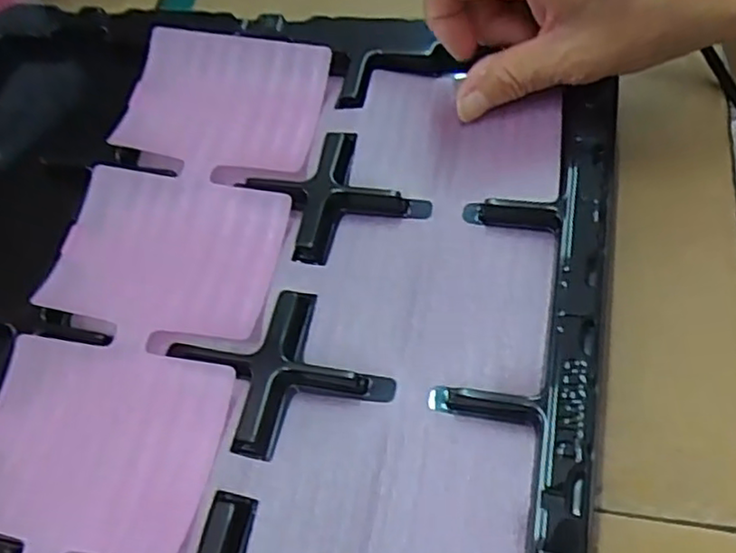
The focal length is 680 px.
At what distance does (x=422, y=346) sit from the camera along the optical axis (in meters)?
0.26

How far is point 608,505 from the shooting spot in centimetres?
25.6

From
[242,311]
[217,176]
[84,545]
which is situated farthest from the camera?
[217,176]

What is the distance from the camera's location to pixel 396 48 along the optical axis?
1.080ft

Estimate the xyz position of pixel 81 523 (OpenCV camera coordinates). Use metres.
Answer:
(-0.097, 0.083, 0.230)

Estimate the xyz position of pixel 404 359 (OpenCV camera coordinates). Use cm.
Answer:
(1.4, 3.1, 25.9)

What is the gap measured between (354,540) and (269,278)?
0.11 metres

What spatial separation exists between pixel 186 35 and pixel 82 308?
14.7 centimetres

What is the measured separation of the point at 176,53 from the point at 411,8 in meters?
0.19

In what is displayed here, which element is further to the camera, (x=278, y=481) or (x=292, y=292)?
(x=292, y=292)

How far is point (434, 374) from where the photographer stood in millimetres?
254

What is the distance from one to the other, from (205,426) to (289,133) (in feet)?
0.45

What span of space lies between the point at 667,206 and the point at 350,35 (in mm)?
175

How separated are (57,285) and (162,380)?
0.06 metres

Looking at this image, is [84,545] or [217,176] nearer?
[84,545]

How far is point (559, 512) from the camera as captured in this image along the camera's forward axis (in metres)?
0.22

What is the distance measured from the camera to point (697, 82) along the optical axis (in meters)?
0.34

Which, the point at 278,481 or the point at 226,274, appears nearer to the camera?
the point at 278,481

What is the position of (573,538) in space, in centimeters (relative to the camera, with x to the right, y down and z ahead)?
(6.4, 8.2, 21.2)

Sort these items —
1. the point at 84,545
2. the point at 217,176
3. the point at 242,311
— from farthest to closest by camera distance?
the point at 217,176 > the point at 242,311 > the point at 84,545

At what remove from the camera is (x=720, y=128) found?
325mm

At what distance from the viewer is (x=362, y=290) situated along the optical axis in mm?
275

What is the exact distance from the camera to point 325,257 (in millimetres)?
287
